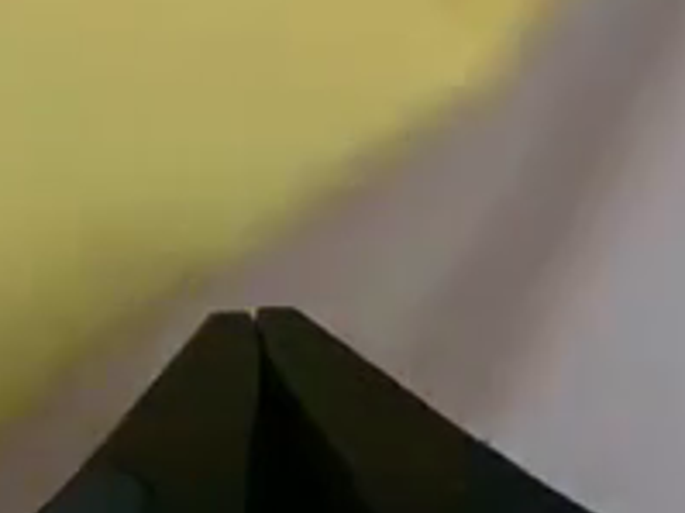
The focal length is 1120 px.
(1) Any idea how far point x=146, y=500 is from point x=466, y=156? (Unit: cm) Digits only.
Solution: 8.7
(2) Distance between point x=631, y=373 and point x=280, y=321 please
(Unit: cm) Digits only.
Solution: 6.8
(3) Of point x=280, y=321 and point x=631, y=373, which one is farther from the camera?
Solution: point x=631, y=373
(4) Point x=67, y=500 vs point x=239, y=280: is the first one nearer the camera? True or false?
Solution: True.
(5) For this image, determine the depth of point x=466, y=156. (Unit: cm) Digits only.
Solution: 14.4
